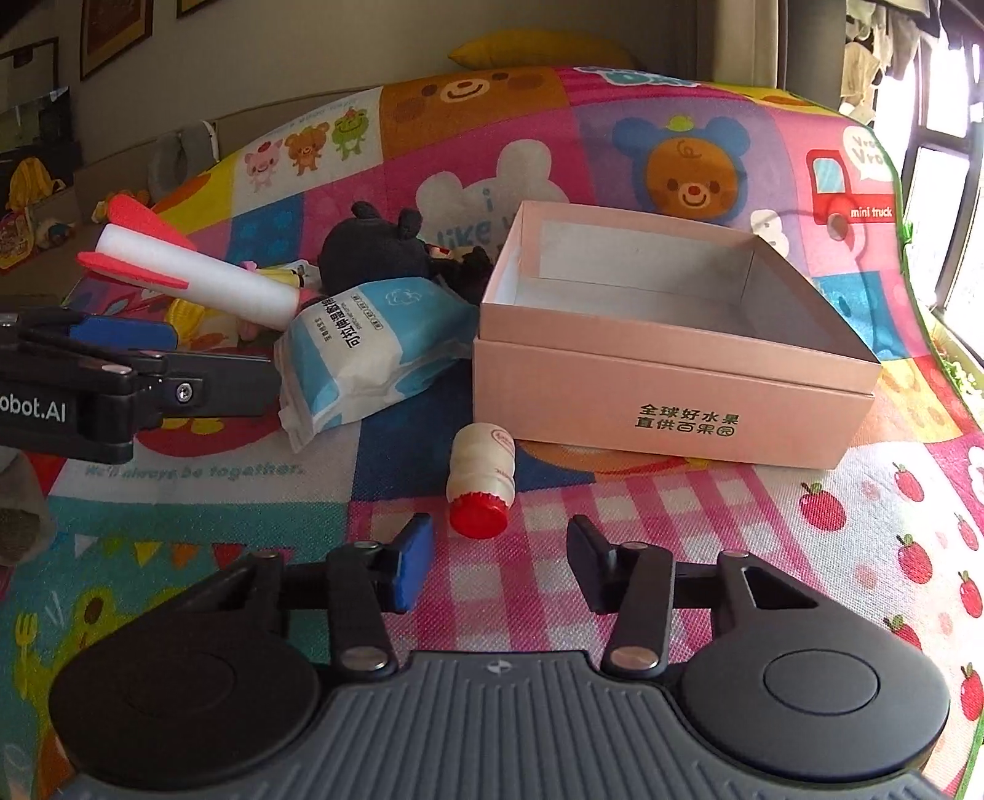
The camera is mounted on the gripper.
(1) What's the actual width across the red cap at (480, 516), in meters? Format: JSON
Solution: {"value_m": 0.021}
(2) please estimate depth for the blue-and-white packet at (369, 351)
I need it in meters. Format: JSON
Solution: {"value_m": 0.206}
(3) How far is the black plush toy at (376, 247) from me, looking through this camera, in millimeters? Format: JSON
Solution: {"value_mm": 263}
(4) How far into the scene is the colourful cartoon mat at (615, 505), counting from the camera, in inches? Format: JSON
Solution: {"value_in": 7.4}
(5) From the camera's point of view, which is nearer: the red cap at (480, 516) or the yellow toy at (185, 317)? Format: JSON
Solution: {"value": "red cap"}
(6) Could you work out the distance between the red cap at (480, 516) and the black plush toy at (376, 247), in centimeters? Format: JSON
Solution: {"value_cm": 18.6}
